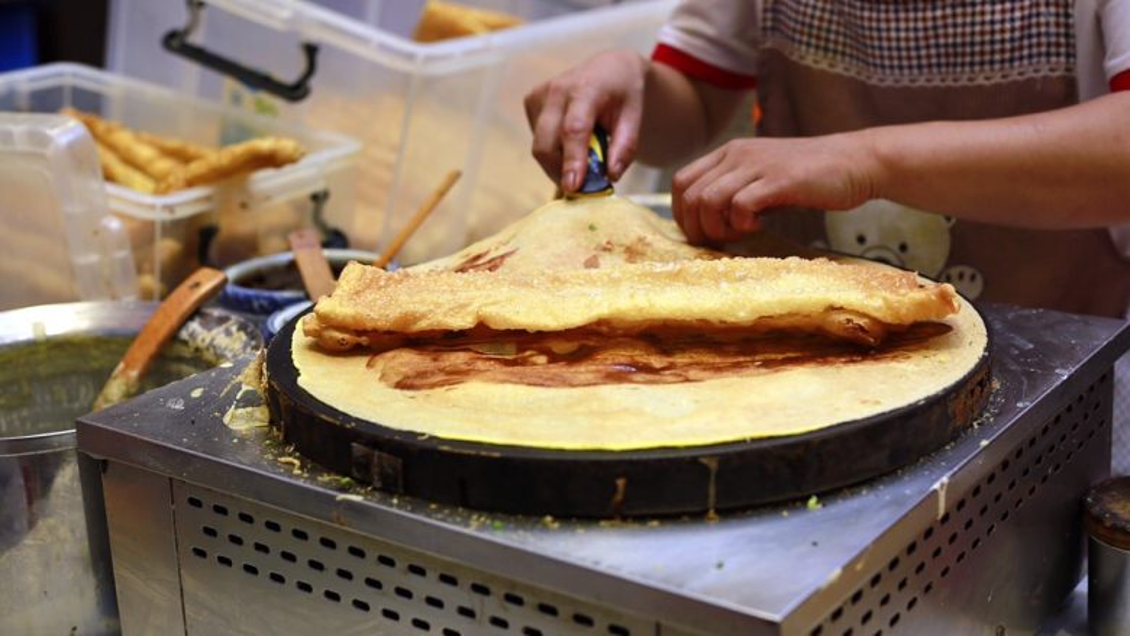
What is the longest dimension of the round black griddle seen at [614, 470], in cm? close to 35.8 cm
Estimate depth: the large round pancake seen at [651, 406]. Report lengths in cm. Around 106.4 cm.
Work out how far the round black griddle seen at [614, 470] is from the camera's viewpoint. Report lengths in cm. It's roughly 100.9 cm from the lens.
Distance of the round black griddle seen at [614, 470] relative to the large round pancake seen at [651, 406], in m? It comes to 0.066 m.
